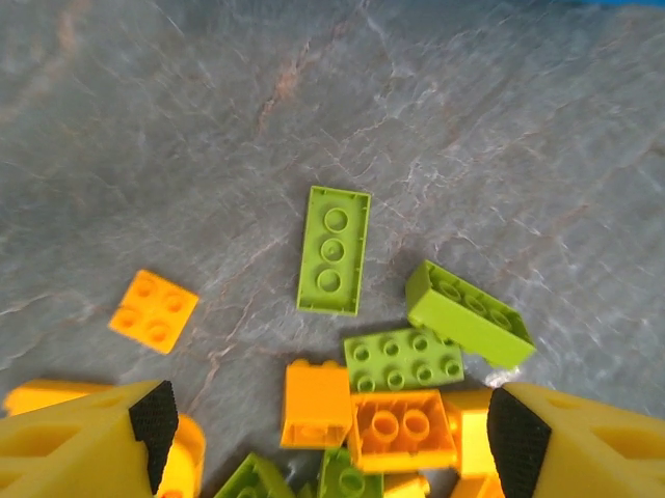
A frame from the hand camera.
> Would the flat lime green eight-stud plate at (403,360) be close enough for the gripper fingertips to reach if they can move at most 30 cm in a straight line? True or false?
True
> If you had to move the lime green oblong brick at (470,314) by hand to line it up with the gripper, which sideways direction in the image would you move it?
left
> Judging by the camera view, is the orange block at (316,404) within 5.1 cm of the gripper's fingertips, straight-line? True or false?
False
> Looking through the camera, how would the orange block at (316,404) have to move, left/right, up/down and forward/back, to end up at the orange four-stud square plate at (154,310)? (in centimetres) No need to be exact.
8 left, then 4 up, then 1 forward
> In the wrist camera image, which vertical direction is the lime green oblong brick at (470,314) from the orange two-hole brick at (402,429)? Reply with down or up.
up
